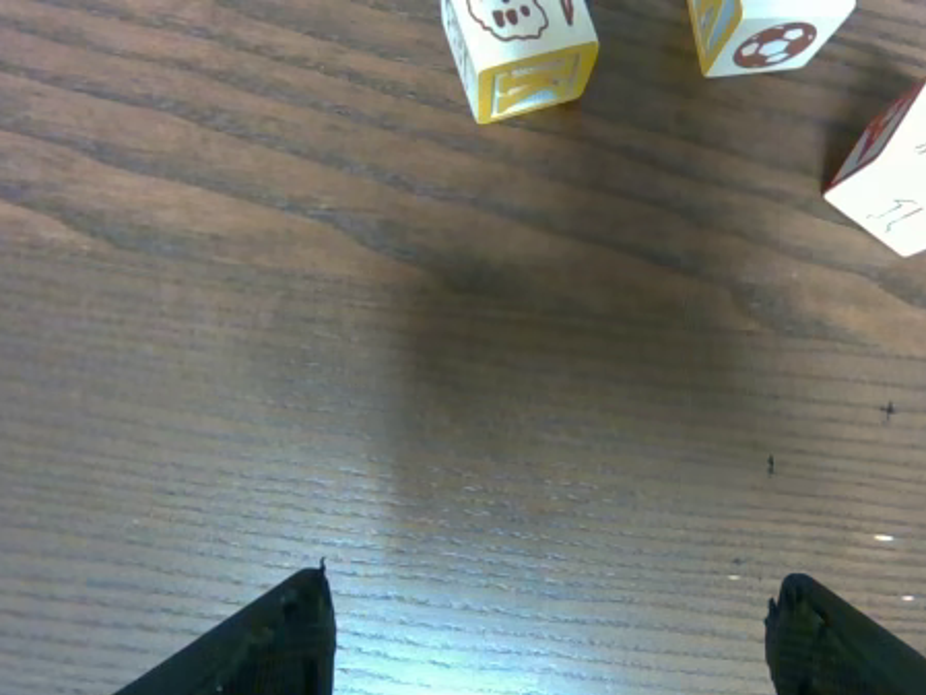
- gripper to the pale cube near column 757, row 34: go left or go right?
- Right!
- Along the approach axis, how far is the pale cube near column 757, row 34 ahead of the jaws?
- Close to 119 mm.
